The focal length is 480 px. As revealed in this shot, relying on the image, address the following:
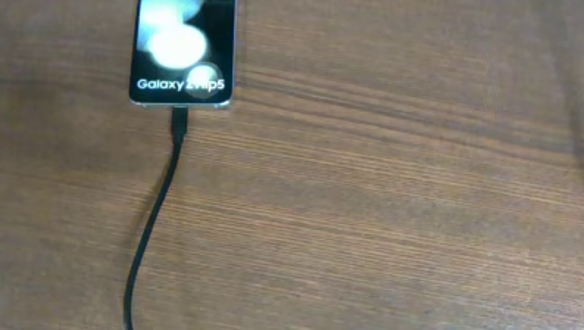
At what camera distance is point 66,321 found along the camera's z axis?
11.42 inches

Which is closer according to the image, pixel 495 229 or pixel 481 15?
pixel 495 229

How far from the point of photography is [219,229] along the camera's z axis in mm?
309

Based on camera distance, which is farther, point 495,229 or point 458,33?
point 458,33

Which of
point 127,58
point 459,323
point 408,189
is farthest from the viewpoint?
point 127,58

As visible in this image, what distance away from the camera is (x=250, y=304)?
29.6 centimetres

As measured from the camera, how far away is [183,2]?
13.81 inches

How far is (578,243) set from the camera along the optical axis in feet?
1.025

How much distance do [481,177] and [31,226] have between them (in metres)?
0.300

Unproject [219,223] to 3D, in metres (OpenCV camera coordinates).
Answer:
(-0.047, 0.038, 0.311)

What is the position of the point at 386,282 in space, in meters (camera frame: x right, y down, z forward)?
(0.060, 0.075, 0.302)

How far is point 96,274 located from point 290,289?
124mm

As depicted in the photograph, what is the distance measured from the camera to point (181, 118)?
33.0 cm

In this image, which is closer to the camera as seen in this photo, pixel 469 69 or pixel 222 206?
pixel 222 206

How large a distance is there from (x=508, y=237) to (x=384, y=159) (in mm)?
96

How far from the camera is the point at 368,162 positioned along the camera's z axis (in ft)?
1.066

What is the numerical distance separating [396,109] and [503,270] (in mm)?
128

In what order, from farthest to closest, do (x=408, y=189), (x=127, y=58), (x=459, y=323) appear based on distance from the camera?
(x=127, y=58) > (x=408, y=189) > (x=459, y=323)

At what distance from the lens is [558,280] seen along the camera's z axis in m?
0.305

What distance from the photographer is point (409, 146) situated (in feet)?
1.080

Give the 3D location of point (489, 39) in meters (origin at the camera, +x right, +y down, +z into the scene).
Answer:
(0.145, -0.093, 0.356)

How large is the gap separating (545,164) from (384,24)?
150 mm

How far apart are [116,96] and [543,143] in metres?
0.299
